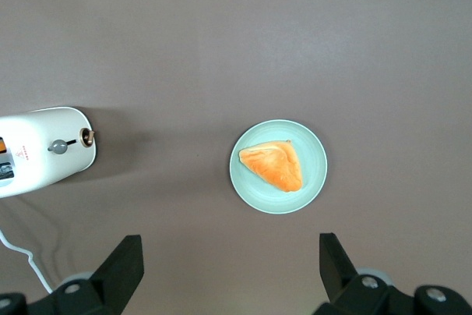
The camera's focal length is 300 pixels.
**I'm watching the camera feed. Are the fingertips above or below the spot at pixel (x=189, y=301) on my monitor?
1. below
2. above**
2

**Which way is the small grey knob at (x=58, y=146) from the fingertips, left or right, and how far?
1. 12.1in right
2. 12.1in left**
2

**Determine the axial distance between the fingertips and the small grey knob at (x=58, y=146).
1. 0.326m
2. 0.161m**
1

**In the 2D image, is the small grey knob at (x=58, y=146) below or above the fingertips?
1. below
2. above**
2

